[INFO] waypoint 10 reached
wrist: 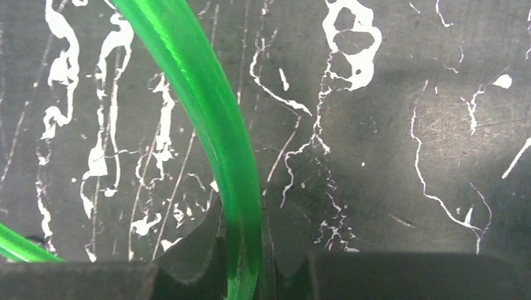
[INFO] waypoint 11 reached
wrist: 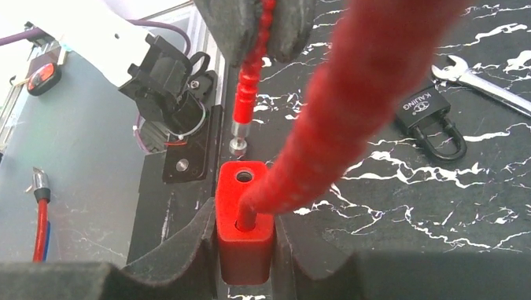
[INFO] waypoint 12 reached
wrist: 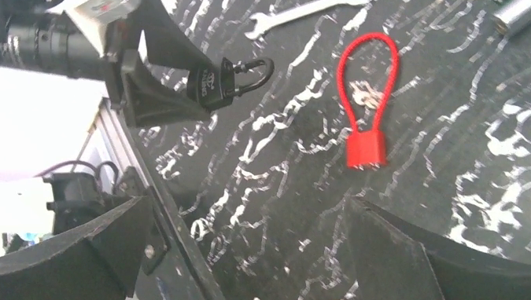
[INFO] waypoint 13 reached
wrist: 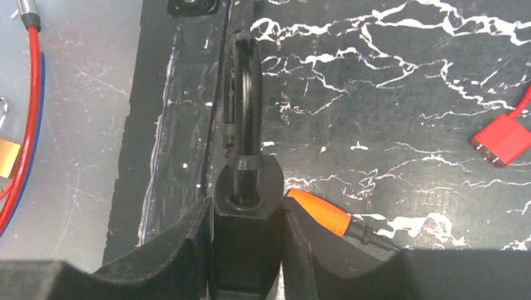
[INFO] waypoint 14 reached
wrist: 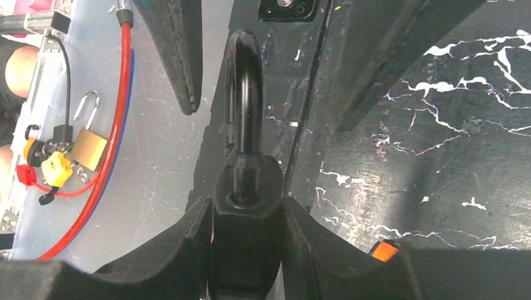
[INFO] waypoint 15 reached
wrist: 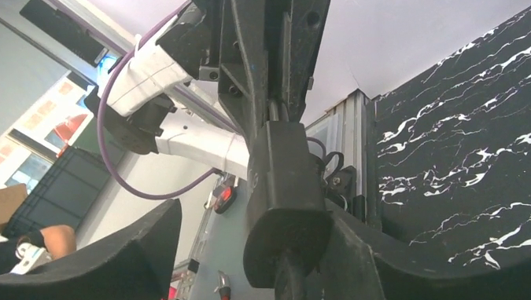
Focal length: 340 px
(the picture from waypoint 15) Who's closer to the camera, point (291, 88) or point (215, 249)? point (291, 88)
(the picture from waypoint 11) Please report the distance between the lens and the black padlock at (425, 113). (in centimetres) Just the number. 38.1
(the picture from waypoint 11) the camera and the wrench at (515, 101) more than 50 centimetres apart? No
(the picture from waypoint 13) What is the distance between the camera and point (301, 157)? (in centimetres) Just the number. 35.3
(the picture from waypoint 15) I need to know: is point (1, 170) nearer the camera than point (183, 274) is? No
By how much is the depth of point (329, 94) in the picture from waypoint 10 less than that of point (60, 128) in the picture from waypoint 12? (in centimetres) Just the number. 56.7
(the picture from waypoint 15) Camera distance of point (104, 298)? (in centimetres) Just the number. 7.0
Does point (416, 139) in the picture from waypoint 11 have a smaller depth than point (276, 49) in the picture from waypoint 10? No
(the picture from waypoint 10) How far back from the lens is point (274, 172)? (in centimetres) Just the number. 17.1
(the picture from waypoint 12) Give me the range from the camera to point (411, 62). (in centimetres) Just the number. 32.3
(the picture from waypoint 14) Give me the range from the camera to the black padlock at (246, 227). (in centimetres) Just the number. 10.9
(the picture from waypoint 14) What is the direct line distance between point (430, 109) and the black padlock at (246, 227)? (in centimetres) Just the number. 25.0
